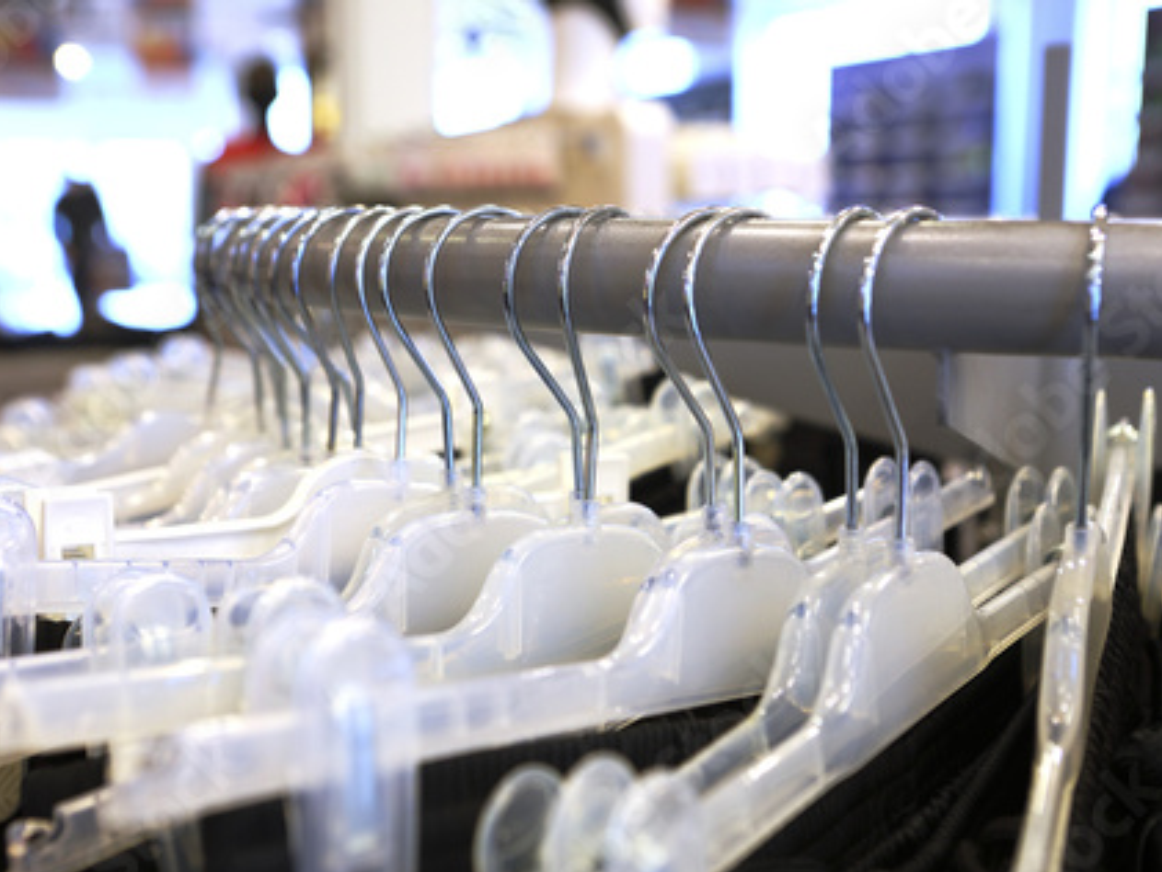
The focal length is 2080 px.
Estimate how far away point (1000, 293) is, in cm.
50.6
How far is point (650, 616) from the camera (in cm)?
51.9
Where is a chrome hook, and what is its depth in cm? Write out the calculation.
Pixel: (873, 354)
Opposite edges: (887, 219), (898, 542)
Size in pixels = √((898 - 887)² + (542 - 219)²) = 323 px
Real size ≈ 8.0 cm
Distance = focal length × real size / size in pixels = 2080 × 8.0 / 323 = 51.5 cm
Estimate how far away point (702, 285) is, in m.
0.530
